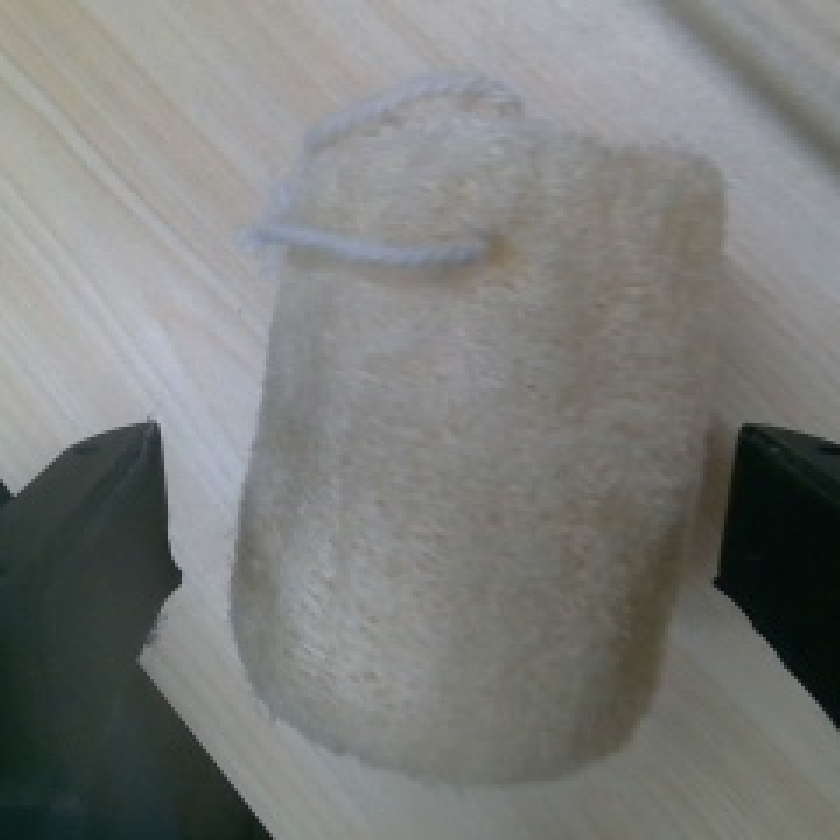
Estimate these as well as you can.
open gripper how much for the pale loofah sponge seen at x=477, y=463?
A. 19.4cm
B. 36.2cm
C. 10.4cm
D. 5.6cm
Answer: D
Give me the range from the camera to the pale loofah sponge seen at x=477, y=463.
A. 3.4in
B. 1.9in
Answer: A
